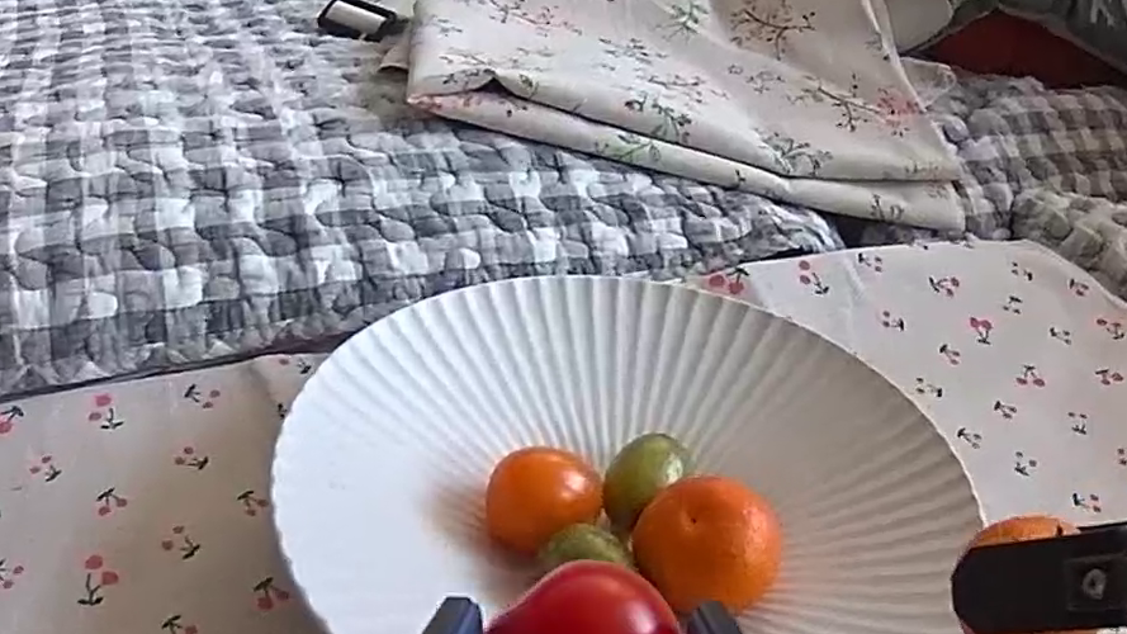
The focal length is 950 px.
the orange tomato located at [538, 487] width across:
3.6 cm
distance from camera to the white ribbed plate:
30.1 cm
